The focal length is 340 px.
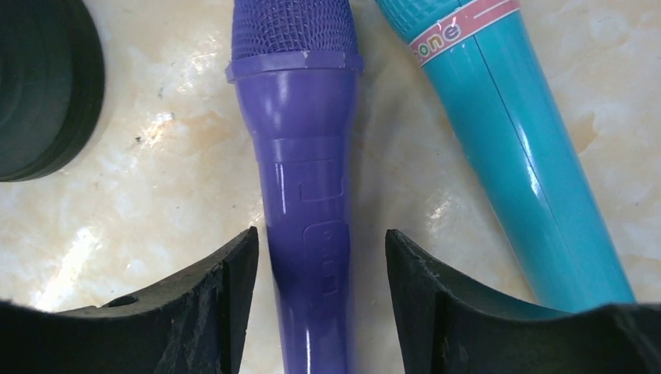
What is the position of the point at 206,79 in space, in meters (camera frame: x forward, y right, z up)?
(0.153, -0.057, 0.050)

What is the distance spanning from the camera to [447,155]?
0.485ft

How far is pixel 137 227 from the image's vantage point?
0.168 meters

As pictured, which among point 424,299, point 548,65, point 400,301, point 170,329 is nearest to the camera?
point 170,329

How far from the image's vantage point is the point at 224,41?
150 millimetres

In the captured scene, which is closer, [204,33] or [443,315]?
[443,315]

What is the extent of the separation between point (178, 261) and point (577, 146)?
192 mm

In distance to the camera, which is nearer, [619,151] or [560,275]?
[560,275]

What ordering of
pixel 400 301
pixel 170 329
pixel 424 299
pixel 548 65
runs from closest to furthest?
pixel 170 329, pixel 424 299, pixel 400 301, pixel 548 65

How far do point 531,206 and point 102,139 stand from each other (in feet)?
0.619

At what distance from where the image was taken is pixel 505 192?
117 mm

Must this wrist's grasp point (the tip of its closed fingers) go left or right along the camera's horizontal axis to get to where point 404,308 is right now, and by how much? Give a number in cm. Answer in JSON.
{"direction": "right", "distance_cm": 2.8}

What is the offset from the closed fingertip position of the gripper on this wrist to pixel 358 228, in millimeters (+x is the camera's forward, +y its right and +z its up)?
(8, 17, 2)

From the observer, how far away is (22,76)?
0.145 m

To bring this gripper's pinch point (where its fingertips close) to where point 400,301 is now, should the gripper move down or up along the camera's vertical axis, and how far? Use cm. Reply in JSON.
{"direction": "down", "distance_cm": 1.9}

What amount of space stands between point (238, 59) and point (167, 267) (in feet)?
0.378

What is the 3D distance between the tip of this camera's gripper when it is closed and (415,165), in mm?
52

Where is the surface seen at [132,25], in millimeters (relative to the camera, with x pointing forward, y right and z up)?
(153, -91, 75)

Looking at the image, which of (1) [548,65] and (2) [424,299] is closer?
(2) [424,299]

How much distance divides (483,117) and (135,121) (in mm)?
152

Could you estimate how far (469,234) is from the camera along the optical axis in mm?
152

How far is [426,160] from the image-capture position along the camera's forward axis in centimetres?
14.9

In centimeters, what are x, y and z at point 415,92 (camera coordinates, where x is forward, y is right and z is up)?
(14.5, 3.7, 4.2)

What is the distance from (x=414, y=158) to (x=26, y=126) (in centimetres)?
17.3

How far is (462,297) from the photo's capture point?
0.252 ft

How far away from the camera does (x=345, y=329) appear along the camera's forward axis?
130 mm
